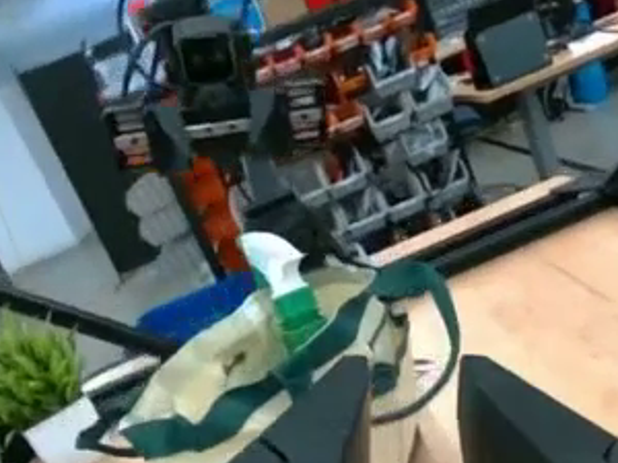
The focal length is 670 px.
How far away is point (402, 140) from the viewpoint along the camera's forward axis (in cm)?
236.0

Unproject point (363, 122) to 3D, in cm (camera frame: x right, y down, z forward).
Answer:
(19.4, -38.0, 234.2)

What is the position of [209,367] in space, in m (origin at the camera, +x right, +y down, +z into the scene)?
(-0.068, 0.093, 0.453)

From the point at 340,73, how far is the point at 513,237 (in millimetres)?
1687

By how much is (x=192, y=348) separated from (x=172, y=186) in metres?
2.45

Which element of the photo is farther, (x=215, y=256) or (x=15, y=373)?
(x=215, y=256)

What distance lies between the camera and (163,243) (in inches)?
116.32

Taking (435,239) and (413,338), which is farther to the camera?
(435,239)

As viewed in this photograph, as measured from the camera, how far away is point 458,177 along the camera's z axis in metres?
2.41

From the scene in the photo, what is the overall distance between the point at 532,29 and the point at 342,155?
76.8 cm

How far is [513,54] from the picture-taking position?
2237 millimetres

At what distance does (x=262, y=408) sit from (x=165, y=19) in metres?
0.39

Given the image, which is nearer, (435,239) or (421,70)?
(435,239)

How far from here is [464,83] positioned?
2.44 meters

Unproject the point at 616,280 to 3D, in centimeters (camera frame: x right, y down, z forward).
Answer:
(28.3, 4.5, 59.2)

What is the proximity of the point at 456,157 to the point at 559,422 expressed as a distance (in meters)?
2.38

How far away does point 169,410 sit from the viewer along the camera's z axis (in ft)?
1.34

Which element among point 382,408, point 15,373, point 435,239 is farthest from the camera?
point 435,239

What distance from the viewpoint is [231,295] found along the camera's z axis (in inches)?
103.19

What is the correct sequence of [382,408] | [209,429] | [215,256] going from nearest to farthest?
1. [209,429]
2. [382,408]
3. [215,256]

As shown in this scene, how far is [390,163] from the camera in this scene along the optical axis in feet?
7.97

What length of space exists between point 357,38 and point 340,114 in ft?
0.87

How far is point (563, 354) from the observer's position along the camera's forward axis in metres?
0.52
